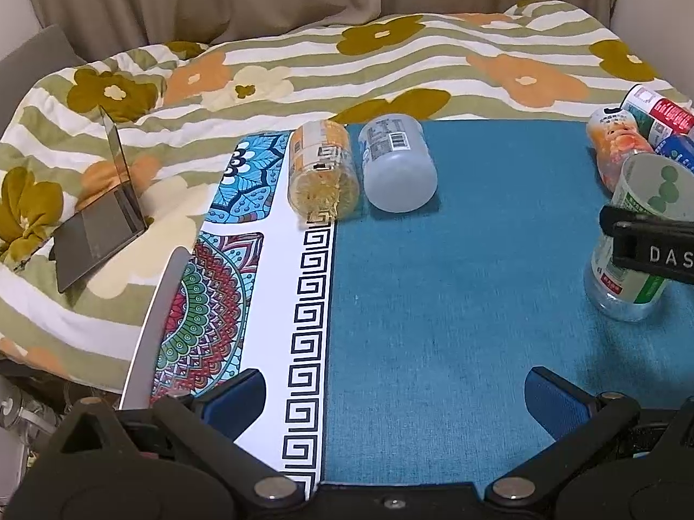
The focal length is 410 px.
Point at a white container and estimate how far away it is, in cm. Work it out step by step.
Position in the image: (398, 165)
Edge pixels: (362, 166), (433, 160)
Size in the image = √((433 − 362)² + (166 − 160)²) = 71 px
Real size ≈ 5.6 cm
Depth = focal length × real size / size in the image = 410 × 5.6 / 71 = 32.3 cm
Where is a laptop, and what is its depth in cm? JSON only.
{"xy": [103, 224], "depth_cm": 64.6}
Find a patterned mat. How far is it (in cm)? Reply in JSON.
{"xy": [214, 295], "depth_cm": 30.0}
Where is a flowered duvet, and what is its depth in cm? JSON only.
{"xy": [404, 62], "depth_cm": 85.6}
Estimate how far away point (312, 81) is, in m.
0.90
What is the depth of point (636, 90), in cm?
36.2
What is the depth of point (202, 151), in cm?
76.4
